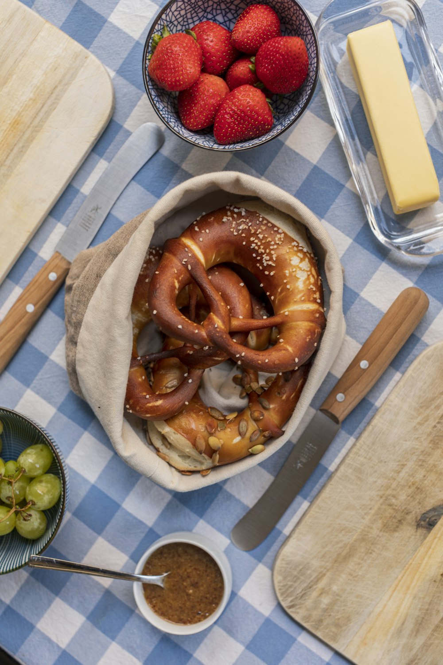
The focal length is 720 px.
Query: camera to the stick of butter at pixel (393,118) distance pls
Use centimetres. Answer in a sentence.
Result: From the lens, the stick of butter at pixel (393,118) is about 47.8 cm away.
Query: Give the depth of the spoon at pixel (91,570) relative to the camera. Use centimetres. Answer in a sentence.
Result: The z-distance from the camera to the spoon at pixel (91,570) is 47.9 cm.
Query: I'd like the distance from the camera to the small white ramekin at pixel (216,558). Use centimetres. Answer in a sentence.
Result: Relative to the camera, the small white ramekin at pixel (216,558) sits at a depth of 48.7 cm.
Query: Looking at this photo, what's the depth of the spot at (32,526) in centimetres? Answer in a sentence.
Result: The camera sees the spot at (32,526) at a depth of 47.6 cm.
Query: Say whether the linen bread bag at pixel (115,331) is located less than 30 cm from the camera that shot this. Reply YES or NO.
Result: NO
Query: Tell me the distance between the camera and the butter knife at pixel (332,416). Use centimetres. Answer in a sentence.
Result: Looking through the camera, the butter knife at pixel (332,416) is about 50.2 cm away.
Query: Say the depth of the soft pretzel at pixel (265,263). Use centimetres. Answer in a sentence.
Result: The distance from the camera to the soft pretzel at pixel (265,263) comes out to 46.0 cm.
Query: Could you work out the distance between the stick of butter at pixel (393,118) and the small white ramekin at pixel (216,558) in centimetres? Answer in a sentence.
Result: The segment joining the stick of butter at pixel (393,118) and the small white ramekin at pixel (216,558) has a length of 32.0 cm.
